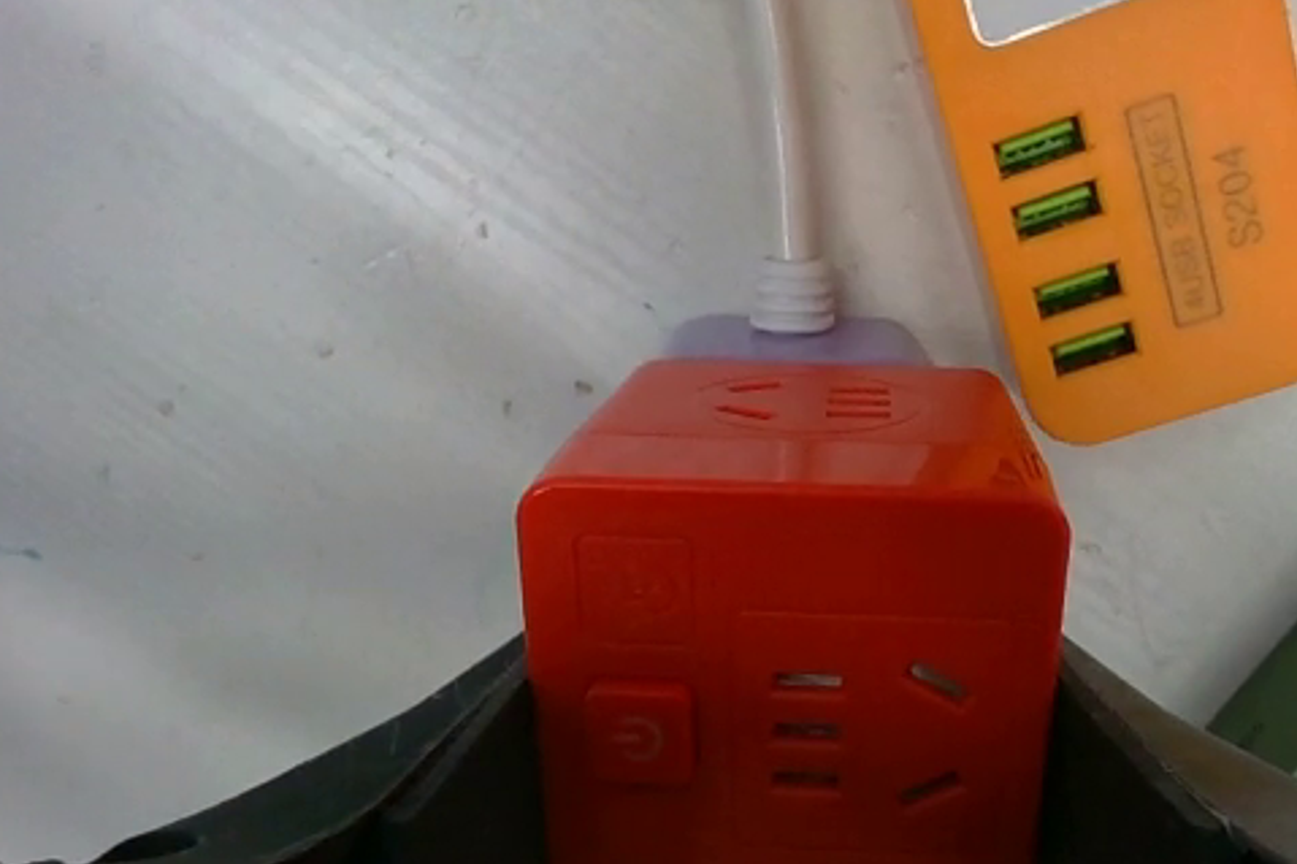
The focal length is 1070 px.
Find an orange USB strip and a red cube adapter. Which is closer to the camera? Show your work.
Orange USB strip: at (1097, 4), depth ≈ 14.4 cm
Red cube adapter: at (797, 567), depth ≈ 11.2 cm
Comparison: 11.2 < 14.4
Closer to the camera: red cube adapter
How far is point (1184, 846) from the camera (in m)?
0.09
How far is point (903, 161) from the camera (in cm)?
18.2
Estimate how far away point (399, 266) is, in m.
0.19
